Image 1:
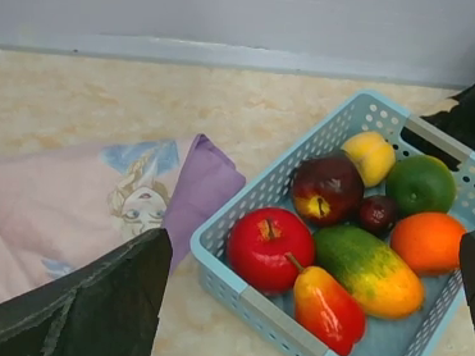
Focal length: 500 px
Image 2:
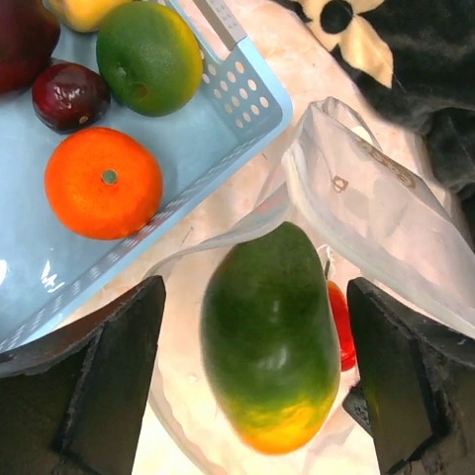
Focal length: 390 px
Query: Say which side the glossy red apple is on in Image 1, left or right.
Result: Right.
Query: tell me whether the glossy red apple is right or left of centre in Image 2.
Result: Left.
